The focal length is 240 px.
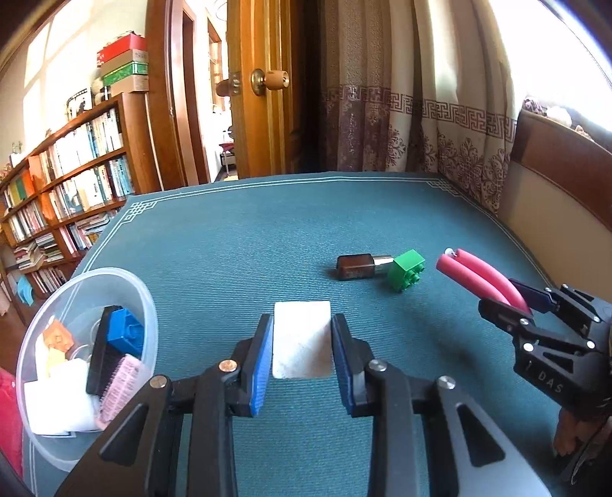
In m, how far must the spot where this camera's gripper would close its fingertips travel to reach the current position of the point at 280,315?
0.022

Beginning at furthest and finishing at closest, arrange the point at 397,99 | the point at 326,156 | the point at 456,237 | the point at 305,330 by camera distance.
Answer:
the point at 326,156, the point at 397,99, the point at 456,237, the point at 305,330

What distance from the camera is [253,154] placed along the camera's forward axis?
50.9 cm

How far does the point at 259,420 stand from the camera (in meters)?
0.134

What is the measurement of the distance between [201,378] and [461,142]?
1.900ft

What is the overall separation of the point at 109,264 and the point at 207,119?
2500 mm

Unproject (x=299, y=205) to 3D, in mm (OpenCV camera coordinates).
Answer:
(-3, -87, 361)

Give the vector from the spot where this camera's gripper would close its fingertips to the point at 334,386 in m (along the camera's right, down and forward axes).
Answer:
(0.024, 0.057, 0.024)

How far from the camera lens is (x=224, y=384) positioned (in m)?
0.067

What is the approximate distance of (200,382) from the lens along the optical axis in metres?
0.065

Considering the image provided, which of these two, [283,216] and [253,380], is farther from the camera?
[283,216]

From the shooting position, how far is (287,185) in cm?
42.4

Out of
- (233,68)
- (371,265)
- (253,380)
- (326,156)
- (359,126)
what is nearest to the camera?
(253,380)

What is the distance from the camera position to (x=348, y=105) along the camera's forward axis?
1.725ft

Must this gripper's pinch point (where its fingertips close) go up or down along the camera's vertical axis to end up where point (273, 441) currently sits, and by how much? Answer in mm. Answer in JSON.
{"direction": "down", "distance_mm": 86}

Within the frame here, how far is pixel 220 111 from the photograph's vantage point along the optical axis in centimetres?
287.8

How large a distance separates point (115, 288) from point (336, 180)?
16.11 inches

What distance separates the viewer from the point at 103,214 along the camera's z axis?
36.56 inches

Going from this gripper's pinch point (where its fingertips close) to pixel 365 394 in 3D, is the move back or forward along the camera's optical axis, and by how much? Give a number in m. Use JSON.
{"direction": "back", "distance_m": 0.064}

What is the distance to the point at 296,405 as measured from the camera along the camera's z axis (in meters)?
0.144

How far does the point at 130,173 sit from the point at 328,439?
1202 mm

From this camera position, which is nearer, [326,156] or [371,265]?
[371,265]

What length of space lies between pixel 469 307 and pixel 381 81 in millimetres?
560

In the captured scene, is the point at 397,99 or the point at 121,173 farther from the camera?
the point at 121,173

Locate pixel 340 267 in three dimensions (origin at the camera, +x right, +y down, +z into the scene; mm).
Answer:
(38, 6, 228)

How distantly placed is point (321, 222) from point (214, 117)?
3.104m

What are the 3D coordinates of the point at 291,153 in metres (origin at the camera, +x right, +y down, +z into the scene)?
(-0.035, -0.363, 0.735)
